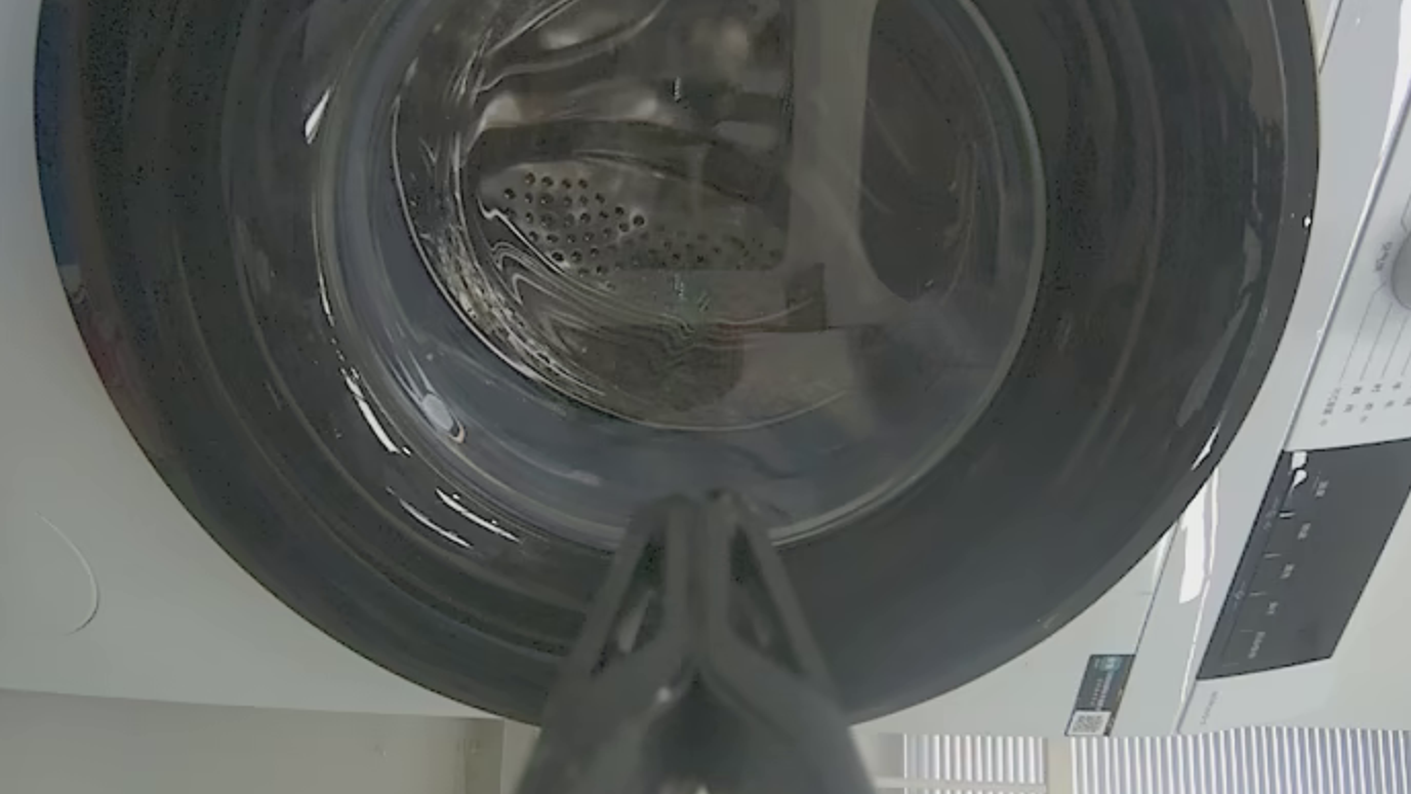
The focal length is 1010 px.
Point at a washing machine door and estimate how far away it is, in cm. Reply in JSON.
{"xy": [261, 429], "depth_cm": 44.9}
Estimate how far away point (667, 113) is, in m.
0.448
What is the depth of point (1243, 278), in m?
0.387
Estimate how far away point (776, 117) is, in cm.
44.0
